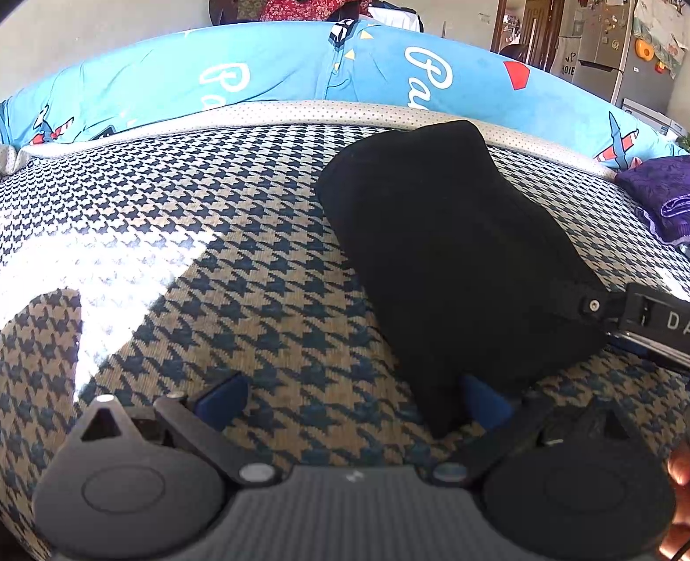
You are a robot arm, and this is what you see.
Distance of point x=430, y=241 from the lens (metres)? It's 0.176 metres away.
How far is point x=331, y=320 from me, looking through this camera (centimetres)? Depth: 18.3 centimetres.
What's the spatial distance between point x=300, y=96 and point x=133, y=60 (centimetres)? I get 31.1 centimetres.
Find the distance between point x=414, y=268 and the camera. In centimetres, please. The camera is 17.0 centimetres from point x=414, y=268.
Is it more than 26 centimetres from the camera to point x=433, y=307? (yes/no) No
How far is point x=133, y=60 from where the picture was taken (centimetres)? Point x=133, y=60 sits about 37.0 centimetres away.
